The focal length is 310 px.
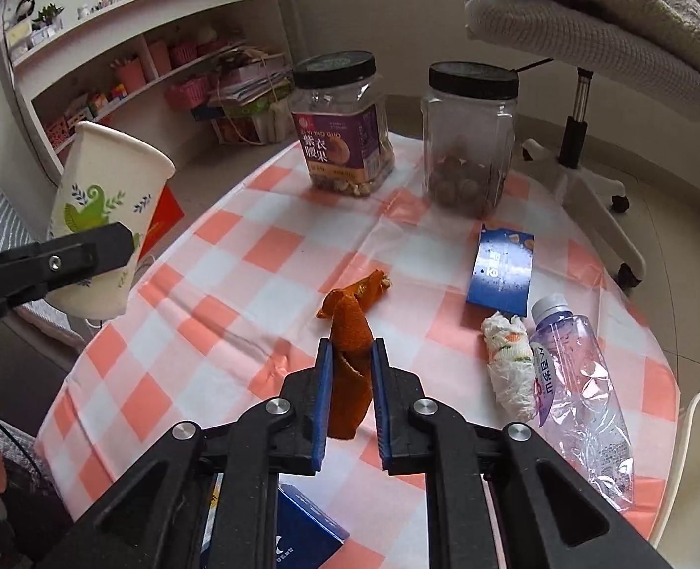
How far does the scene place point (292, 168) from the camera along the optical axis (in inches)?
17.46

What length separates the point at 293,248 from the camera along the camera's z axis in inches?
13.02

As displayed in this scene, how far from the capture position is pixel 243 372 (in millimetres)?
249

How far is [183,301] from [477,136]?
35.5 centimetres

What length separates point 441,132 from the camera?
266mm

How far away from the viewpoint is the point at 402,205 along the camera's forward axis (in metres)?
0.343

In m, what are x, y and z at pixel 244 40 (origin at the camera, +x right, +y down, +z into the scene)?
(-0.472, -1.063, 0.968)

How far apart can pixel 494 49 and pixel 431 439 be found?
1.167 meters

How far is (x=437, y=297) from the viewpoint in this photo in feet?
0.870

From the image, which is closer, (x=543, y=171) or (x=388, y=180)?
(x=388, y=180)

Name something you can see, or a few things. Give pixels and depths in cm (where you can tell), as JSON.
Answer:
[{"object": "blue packet", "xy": [501, 266], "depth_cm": 24.7}, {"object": "crushed plastic bottle", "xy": [577, 390], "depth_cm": 14.9}, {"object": "office chair", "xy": [610, 46]}, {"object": "tablecloth", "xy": [234, 266], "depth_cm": 33.1}, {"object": "crumpled tissue", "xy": [508, 360], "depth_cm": 18.9}]

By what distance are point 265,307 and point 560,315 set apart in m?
0.259

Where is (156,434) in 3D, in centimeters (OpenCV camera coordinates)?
(-17.9, 14.0, 21.7)

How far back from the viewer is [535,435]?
0.062 meters

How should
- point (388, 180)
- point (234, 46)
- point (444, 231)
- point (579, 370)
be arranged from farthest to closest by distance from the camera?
point (234, 46) > point (388, 180) > point (444, 231) > point (579, 370)

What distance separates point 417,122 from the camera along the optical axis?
105.1 cm

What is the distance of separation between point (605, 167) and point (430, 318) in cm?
111.2

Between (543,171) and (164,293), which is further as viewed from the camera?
(543,171)
